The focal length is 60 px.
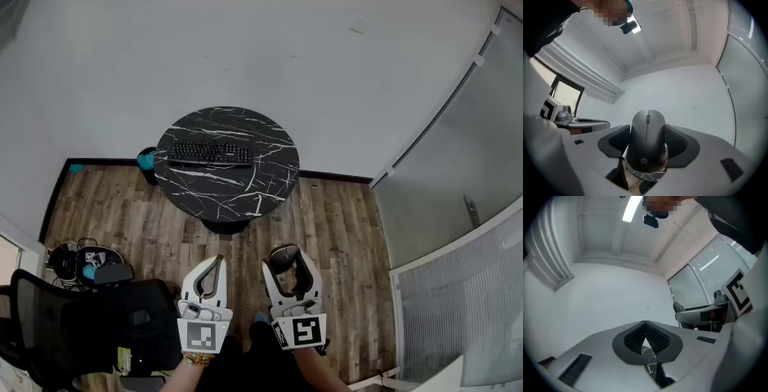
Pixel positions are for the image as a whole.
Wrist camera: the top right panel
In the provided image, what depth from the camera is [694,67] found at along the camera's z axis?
1.059 m

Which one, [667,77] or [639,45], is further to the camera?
[639,45]

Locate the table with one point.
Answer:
[646, 175]

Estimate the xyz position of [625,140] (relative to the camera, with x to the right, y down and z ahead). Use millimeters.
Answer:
(-32, 67, 76)

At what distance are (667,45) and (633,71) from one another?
5.165 feet

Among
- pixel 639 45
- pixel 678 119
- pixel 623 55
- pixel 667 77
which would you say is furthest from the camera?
pixel 623 55

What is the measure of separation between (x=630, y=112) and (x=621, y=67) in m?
1.923

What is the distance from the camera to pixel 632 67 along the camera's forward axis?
2249mm

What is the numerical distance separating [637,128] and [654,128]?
27 mm

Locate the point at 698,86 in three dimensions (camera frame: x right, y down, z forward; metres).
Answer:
(1.046, -0.220, 0.917)

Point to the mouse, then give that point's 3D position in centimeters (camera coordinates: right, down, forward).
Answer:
[648,141], at (0.2, 6.4, 7.3)

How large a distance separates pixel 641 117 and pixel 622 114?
1.594 metres

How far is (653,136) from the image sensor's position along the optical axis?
3.02 inches

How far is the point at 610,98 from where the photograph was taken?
1.768 metres

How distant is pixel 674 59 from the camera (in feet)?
5.109

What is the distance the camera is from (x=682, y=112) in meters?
0.925

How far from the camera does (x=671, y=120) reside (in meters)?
0.965

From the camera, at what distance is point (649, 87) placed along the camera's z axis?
4.616ft

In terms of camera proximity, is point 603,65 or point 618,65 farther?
point 618,65
